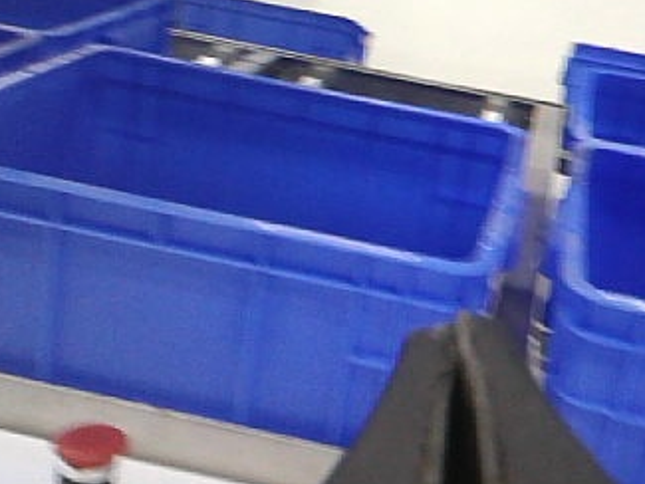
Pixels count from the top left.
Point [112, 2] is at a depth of 1.27m.
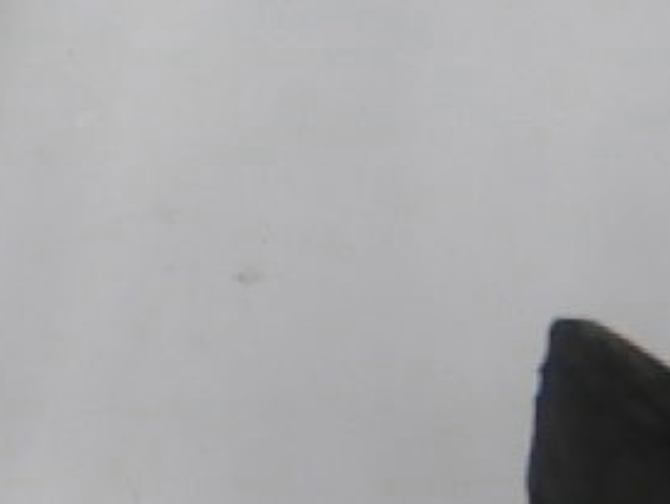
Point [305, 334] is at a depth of 0.30m.
